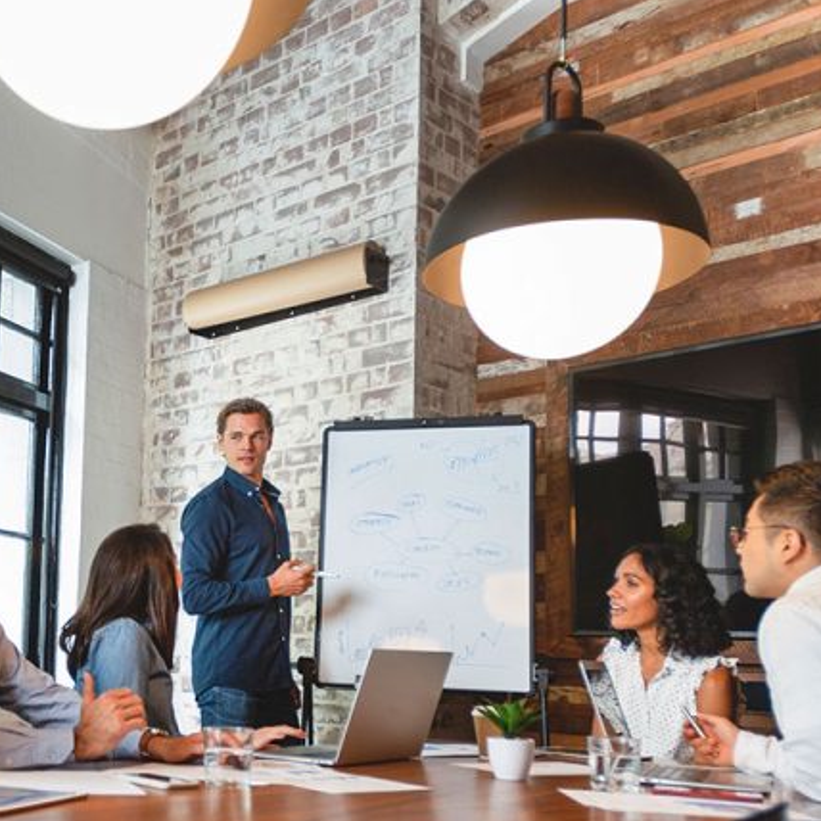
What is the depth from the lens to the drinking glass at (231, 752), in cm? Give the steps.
Edges: (227, 728), (227, 783)
Physical size across the view ≈ 9.0 cm
Size in the image = 783 − 728 = 55 px
Focal length ≈ 1100 px
Distance from the camera = focal length × physical size ÷ size in the image = 1100 × 9.0 ÷ 55 = 180.0 cm
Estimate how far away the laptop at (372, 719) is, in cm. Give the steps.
Edges: (275, 753), (450, 654)
Physical size across the view ≈ 39.2 cm
Size in the image = √((450 − 275)² + (753 − 654)²) = 201 px
Distance from the camera = focal length × physical size ÷ size in the image = 1100 × 39.2 ÷ 201 = 214.5 cm
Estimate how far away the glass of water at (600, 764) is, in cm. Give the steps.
Edges: (601, 731), (601, 790)
Physical size across the view ≈ 9.8 cm
Size in the image = 790 − 731 = 59 px
Distance from the camera = focal length × physical size ÷ size in the image = 1100 × 9.8 ÷ 59 = 182.7 cm
